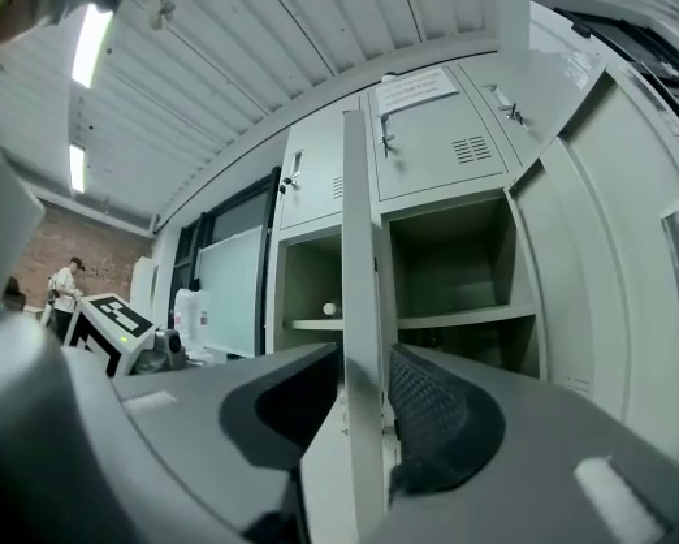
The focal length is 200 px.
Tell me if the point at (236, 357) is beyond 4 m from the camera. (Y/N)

N

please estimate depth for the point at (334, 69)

I'd estimate 107.7 cm.

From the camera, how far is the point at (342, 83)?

Approximately 109.2 cm.

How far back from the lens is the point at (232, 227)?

236.9 cm from the camera.

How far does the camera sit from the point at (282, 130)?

About 145.5 cm.

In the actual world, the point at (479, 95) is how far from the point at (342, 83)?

The distance is about 131.3 cm.

